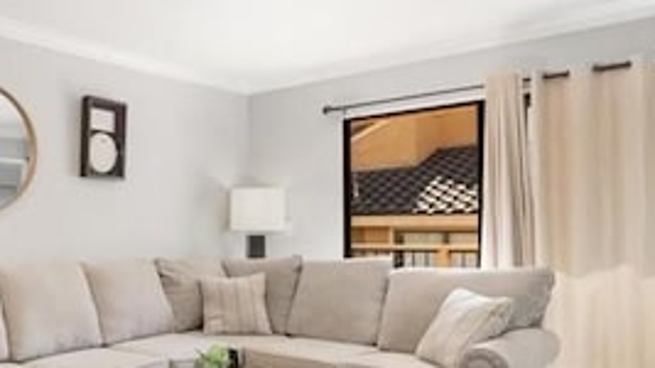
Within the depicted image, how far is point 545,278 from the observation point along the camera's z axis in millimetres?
3578

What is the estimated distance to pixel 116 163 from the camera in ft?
13.2

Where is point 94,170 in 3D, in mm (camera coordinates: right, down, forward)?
(-1503, -95, 3857)

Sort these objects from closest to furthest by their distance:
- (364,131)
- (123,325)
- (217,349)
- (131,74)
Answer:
(217,349) < (123,325) < (131,74) < (364,131)

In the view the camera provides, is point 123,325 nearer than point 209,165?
Yes

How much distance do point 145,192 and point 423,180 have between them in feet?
6.56

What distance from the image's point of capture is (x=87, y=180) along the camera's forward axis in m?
3.84

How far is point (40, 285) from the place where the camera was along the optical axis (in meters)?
3.11

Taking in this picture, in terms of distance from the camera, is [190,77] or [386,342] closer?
[386,342]

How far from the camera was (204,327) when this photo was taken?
12.9 feet

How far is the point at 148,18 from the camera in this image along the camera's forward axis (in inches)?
140

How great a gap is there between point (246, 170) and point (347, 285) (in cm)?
176

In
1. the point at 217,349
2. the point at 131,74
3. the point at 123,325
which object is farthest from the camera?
the point at 131,74

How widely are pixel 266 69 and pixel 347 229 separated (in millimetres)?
1353

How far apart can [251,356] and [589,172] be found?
214cm

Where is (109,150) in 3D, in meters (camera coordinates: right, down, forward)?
(-1.45, -0.23, 3.98)

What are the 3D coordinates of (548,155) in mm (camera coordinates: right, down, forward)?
(1183, -144, 4130)

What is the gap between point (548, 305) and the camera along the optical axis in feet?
12.6

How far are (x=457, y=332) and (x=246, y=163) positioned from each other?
2.65 meters

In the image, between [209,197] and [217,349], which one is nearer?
[217,349]

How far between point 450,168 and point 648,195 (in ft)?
4.12

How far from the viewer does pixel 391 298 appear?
3708 mm

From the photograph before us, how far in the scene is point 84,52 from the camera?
152 inches
